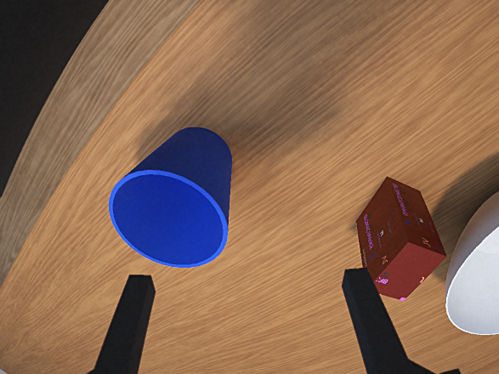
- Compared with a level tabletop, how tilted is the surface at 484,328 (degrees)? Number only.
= 80
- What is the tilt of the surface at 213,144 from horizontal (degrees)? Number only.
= 82
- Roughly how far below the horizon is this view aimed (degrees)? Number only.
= 55
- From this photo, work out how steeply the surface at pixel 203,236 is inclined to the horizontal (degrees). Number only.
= 82
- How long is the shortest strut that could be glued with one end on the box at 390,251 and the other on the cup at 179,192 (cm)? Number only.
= 11.1
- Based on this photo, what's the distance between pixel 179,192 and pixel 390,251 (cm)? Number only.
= 17.7
